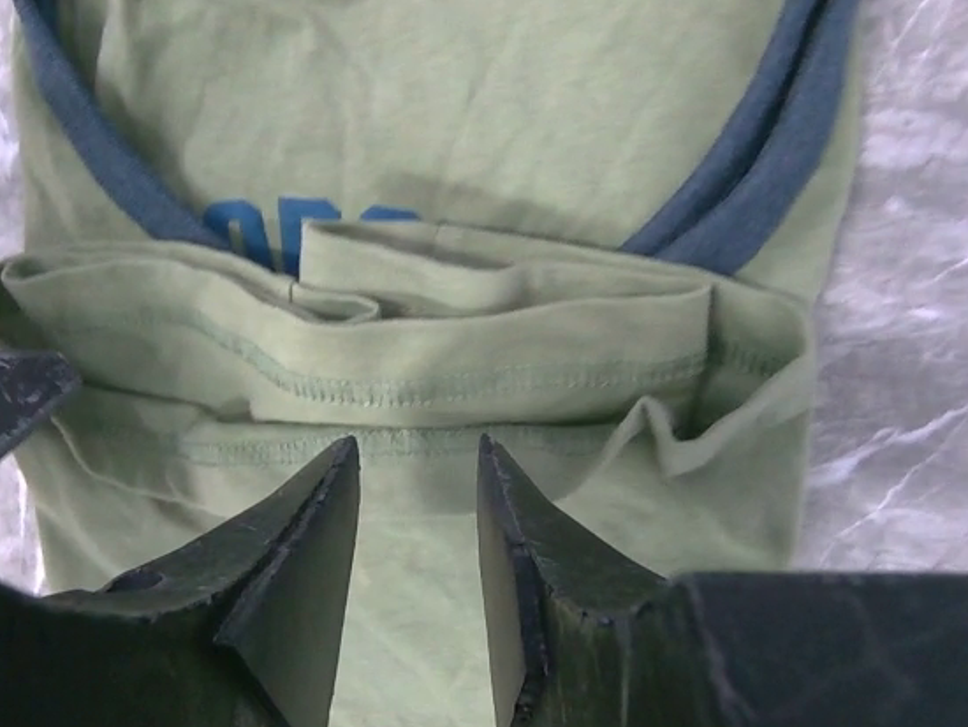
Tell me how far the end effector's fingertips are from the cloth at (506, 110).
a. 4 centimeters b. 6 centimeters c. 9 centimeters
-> c
